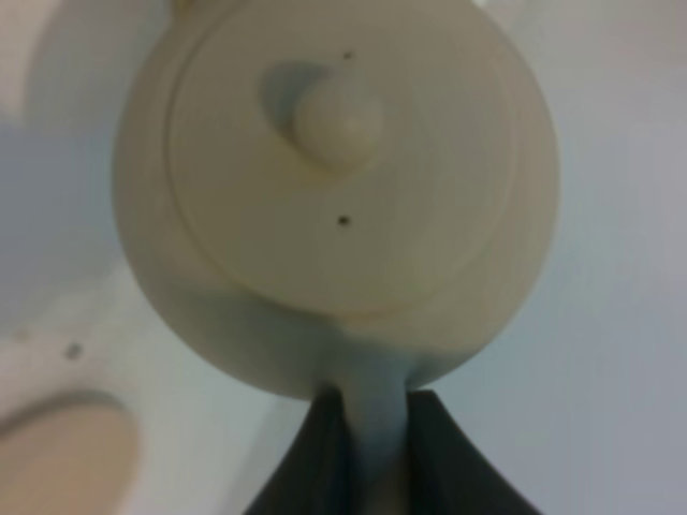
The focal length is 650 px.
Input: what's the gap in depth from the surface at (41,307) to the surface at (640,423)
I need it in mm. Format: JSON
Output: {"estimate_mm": 181}
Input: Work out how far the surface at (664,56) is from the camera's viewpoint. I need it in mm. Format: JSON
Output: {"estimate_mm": 371}
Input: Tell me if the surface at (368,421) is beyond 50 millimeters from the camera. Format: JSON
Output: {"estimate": true}
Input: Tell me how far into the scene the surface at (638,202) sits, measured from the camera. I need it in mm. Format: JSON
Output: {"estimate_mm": 385}
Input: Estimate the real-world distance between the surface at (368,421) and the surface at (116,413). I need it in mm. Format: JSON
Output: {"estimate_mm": 205}
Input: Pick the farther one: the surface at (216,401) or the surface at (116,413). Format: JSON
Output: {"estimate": "surface at (216,401)"}
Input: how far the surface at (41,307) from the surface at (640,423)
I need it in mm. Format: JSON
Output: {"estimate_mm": 350}
